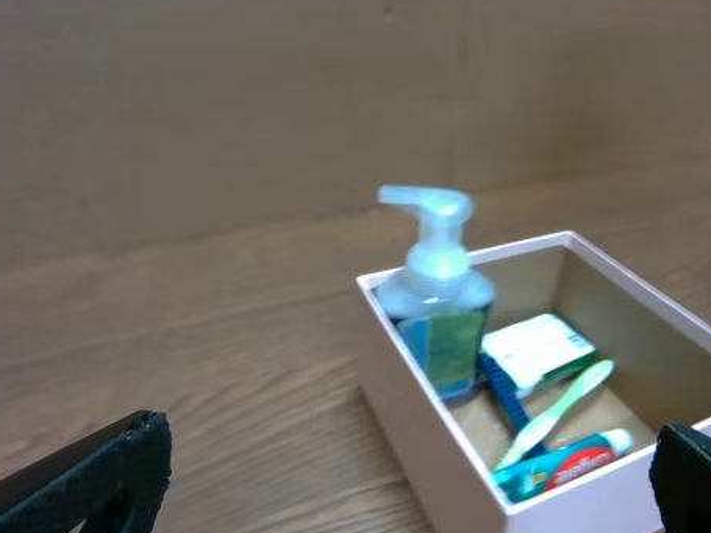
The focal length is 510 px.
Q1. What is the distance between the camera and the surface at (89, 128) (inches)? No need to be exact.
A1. ~20 inches.

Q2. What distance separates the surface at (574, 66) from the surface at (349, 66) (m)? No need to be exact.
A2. ~0.31 metres.

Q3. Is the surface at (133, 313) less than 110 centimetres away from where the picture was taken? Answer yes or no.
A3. Yes.

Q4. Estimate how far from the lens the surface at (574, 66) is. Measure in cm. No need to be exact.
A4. ~65 centimetres.

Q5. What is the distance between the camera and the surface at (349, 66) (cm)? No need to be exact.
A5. ~56 centimetres.

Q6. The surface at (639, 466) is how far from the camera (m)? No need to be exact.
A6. ~0.23 metres.

